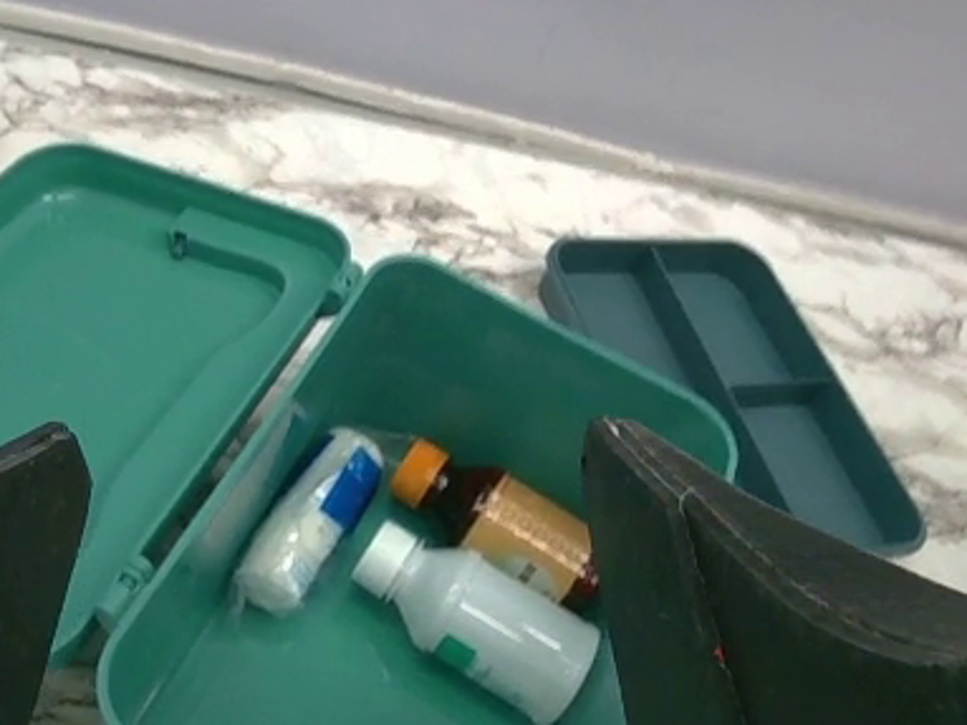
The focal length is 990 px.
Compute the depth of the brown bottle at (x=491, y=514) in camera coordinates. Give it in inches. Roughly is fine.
17
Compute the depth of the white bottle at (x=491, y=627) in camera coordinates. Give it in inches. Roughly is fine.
15
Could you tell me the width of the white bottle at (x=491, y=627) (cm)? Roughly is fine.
4
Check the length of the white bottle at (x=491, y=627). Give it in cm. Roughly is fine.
10
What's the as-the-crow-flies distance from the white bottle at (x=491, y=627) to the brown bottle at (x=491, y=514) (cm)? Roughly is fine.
5
